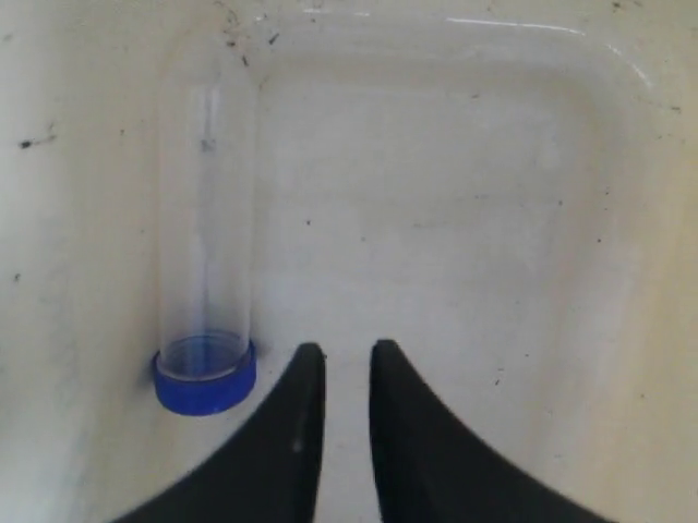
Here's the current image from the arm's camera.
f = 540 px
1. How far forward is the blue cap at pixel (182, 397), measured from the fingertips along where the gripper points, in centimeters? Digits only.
4.6
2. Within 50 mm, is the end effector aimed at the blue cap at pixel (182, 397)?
No.
